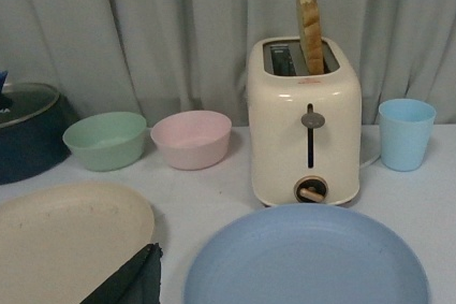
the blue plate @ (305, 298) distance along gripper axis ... 207mm
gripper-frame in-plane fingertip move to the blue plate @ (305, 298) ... right 12mm / down 257mm
